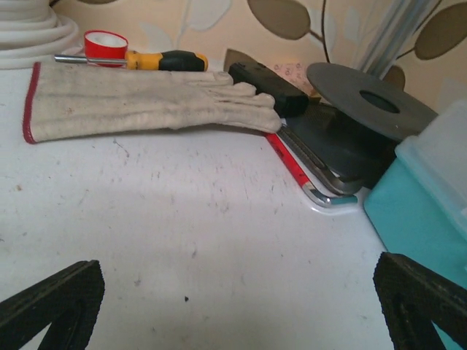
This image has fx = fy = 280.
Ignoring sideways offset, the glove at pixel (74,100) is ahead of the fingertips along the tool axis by 17.9 cm.
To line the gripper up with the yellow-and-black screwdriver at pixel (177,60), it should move 7.4 cm to the left and 4.0 cm up.
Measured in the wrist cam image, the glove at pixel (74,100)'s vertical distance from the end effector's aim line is 1.9 cm up.
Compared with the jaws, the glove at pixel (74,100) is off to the left.
